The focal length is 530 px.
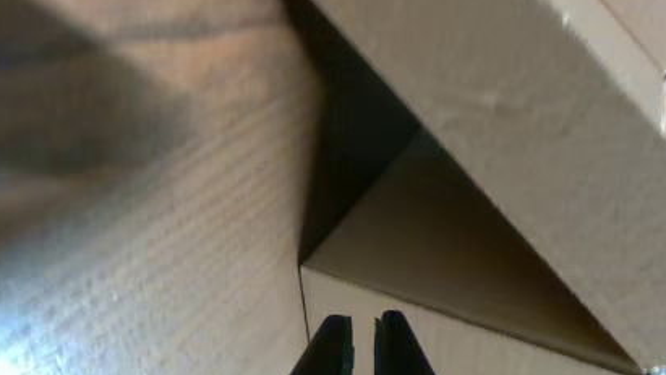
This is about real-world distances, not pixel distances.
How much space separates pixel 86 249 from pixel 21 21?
0.04m

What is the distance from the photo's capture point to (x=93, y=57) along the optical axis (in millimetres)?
90

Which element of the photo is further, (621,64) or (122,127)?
(621,64)

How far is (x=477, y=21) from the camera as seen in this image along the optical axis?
103mm

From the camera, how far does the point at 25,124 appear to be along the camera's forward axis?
83 millimetres

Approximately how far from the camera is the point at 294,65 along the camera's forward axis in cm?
14.5

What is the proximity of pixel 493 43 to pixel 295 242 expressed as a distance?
91 mm

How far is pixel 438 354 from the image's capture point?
0.15 m

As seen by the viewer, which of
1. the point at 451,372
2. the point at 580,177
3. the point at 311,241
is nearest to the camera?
the point at 580,177

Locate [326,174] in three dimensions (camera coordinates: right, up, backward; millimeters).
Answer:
(-2, 5, -176)

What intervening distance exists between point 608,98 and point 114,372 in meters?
0.11

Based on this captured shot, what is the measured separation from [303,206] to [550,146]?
0.268ft

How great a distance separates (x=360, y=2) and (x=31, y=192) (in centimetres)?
7.4

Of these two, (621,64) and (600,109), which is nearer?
(600,109)

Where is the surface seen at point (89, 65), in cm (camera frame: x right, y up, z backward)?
(-4.1, 2.1, -9.0)

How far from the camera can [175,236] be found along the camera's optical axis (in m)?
0.12

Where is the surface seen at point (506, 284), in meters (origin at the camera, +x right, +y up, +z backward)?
(0.050, -0.028, -0.150)

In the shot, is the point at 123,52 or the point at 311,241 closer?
the point at 123,52

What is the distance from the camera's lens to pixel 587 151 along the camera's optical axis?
10.4 centimetres

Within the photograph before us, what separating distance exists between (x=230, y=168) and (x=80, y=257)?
4.2 cm

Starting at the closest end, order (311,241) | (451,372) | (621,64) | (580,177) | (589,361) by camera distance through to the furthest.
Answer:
(580,177), (589,361), (451,372), (311,241), (621,64)

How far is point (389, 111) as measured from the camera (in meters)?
0.21

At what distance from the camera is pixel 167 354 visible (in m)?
0.12
